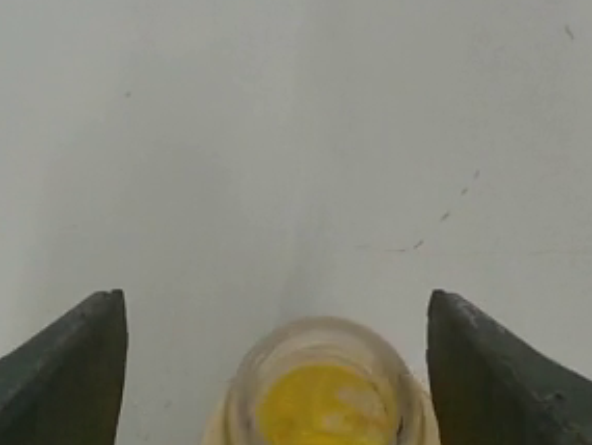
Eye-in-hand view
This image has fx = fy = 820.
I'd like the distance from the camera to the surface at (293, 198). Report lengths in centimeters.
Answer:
Looks like 37.6 centimeters.
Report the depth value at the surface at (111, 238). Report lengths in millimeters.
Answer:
It's about 370 millimeters away.
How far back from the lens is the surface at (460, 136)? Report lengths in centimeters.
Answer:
That's 38.8 centimeters.
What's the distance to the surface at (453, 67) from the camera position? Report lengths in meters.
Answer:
0.407 meters.
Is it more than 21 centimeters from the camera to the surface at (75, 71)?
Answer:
Yes.
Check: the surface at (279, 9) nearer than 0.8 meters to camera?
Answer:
Yes.
